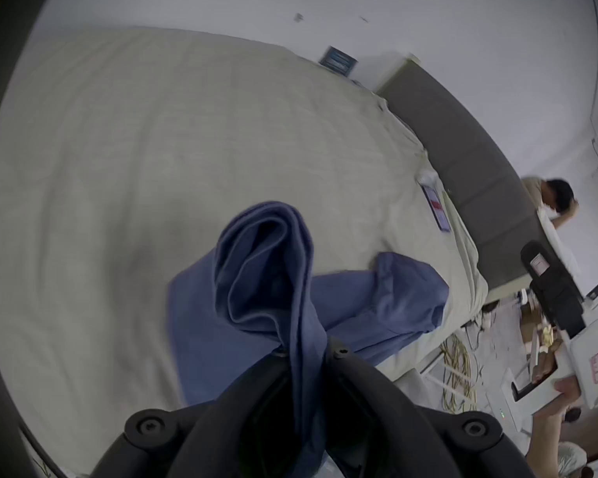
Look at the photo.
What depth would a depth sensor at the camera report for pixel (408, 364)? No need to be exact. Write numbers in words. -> Thirty-two centimetres
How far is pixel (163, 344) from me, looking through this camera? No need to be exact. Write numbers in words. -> Eighteen centimetres
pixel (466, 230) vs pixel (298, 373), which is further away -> Pixel (466, 230)
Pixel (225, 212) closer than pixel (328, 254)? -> Yep
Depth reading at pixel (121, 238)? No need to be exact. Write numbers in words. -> Twenty centimetres
